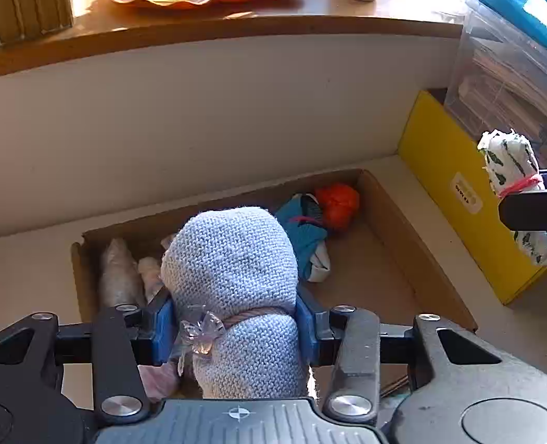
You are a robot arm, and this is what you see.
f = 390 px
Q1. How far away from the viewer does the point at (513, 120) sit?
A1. roughly 14 inches

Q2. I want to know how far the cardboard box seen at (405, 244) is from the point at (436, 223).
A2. roughly 4 inches

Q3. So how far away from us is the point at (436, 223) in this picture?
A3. roughly 19 inches

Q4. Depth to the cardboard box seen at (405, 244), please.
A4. roughly 16 inches

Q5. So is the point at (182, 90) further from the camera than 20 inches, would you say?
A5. no

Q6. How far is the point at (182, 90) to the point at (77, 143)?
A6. roughly 5 inches

